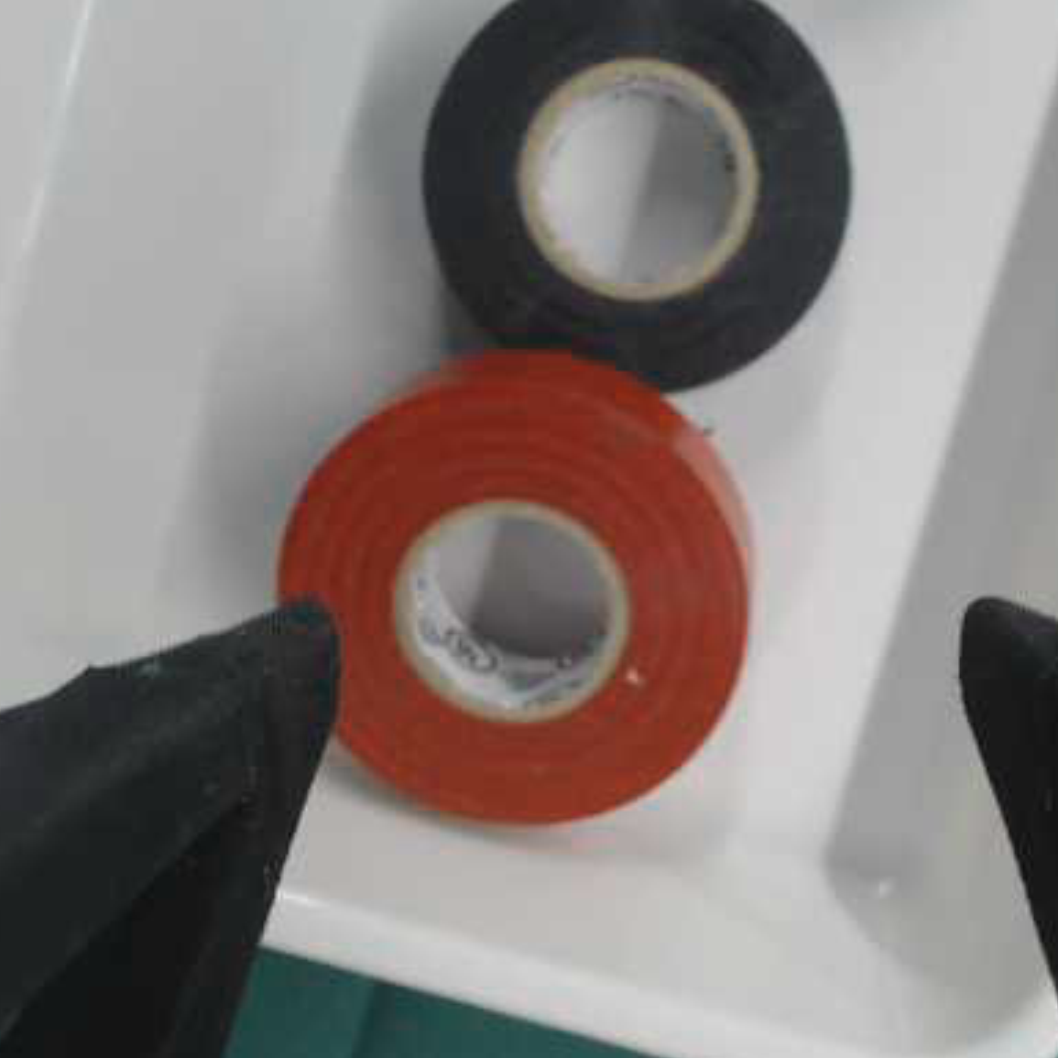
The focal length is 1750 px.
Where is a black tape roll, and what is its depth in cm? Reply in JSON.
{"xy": [649, 26], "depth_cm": 27.0}
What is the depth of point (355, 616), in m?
0.272
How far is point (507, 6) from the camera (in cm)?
27.0
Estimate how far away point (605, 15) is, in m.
0.270
